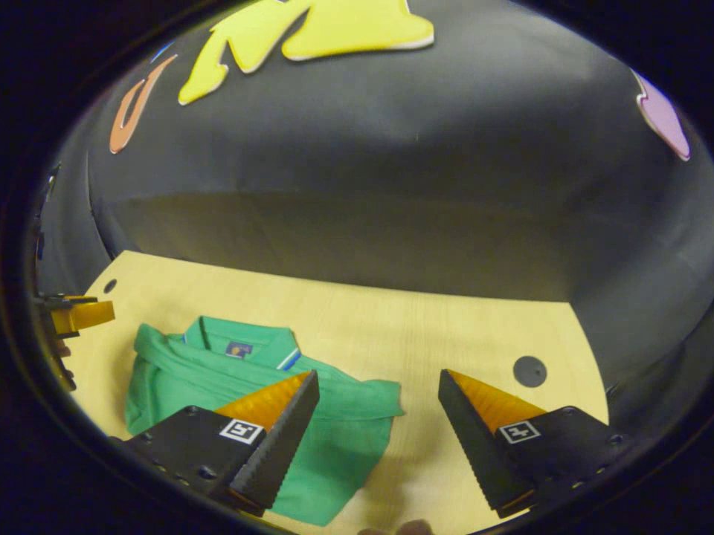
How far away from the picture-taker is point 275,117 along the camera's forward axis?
188 mm

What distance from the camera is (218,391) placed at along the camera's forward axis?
200mm

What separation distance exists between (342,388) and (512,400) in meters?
0.176

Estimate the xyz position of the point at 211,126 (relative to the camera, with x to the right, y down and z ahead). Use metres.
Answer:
(-0.185, -0.195, 0.201)

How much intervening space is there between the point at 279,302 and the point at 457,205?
0.274m

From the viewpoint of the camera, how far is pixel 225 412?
0.080 meters

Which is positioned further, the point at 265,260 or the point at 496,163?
the point at 265,260

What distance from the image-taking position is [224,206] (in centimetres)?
28.5

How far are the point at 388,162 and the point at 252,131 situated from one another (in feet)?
0.511

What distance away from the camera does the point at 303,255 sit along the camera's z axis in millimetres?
330

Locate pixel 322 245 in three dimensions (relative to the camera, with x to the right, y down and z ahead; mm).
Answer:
(-45, -32, 306)

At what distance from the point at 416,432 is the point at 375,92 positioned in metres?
0.359

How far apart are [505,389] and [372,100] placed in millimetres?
364

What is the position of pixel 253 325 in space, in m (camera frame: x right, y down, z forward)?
(-0.138, 0.085, 0.285)

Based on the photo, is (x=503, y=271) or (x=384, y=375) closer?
(x=384, y=375)

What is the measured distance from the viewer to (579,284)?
25.2 cm

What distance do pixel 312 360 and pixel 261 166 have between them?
254mm

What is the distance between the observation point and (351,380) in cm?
22.9

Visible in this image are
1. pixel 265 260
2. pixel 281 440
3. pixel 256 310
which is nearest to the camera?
pixel 281 440

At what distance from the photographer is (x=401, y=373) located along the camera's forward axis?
23.6 cm

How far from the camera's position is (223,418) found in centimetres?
6.8

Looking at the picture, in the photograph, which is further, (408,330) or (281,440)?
(408,330)

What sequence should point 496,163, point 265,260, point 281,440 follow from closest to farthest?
point 281,440 < point 496,163 < point 265,260
